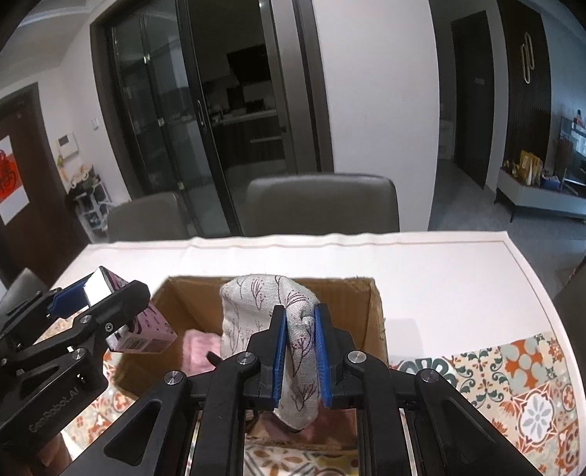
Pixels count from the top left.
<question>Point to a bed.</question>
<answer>No bed in view, so I can't say.</answer>
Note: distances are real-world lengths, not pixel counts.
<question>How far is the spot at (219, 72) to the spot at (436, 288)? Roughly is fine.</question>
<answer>368 cm.</answer>
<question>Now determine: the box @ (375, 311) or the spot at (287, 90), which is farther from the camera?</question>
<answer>The spot at (287, 90).</answer>
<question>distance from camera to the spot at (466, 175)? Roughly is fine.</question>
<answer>233 cm.</answer>
